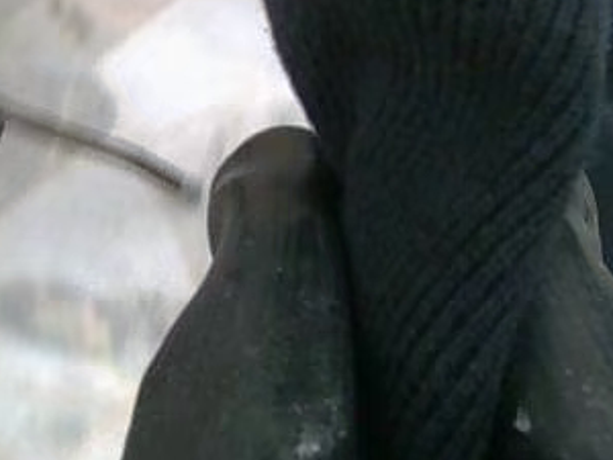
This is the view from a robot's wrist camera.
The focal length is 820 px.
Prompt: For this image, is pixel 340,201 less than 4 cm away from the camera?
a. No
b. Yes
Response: a

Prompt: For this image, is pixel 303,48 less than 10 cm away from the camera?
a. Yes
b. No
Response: a

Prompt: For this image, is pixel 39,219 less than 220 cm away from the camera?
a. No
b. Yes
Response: b

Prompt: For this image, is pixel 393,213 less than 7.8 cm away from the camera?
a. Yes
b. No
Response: a

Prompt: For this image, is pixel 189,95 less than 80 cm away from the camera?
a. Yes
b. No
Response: b

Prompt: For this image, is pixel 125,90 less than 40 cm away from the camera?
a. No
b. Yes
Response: a

